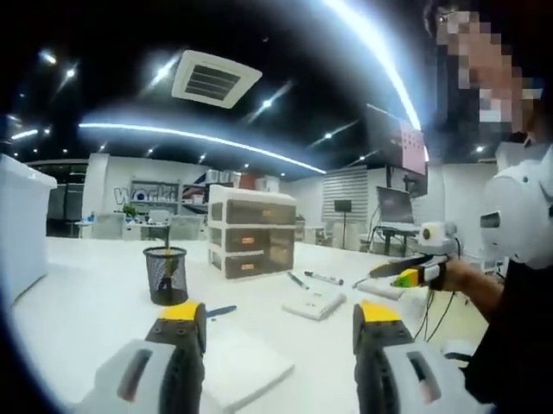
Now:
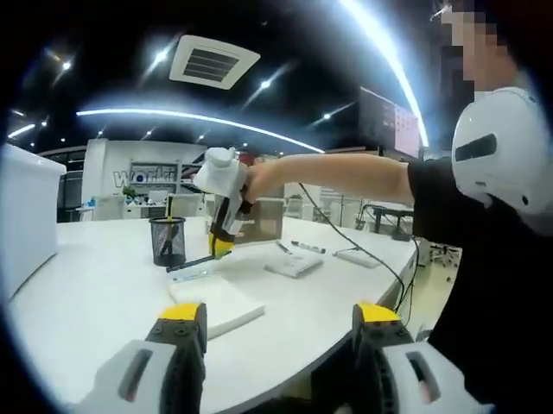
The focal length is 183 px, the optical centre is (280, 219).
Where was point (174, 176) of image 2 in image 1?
[175, 196]
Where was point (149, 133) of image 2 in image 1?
[150, 150]
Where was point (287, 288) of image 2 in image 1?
[311, 334]
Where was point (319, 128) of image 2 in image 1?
[321, 147]
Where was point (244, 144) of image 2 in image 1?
[246, 165]
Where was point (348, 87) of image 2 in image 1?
[351, 105]
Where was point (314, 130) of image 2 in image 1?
[316, 150]
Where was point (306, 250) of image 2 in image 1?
[322, 282]
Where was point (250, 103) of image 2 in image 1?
[252, 123]
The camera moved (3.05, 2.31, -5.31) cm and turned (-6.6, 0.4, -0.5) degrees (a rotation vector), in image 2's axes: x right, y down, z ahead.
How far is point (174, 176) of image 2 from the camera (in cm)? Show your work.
Match in image 1: (175, 196)
Lens distortion: too large to triangulate
Depth: about 448.8 cm
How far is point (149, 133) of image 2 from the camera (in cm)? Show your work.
Match in image 1: (150, 150)
Lens distortion: too large to triangulate
Depth: about 360.5 cm
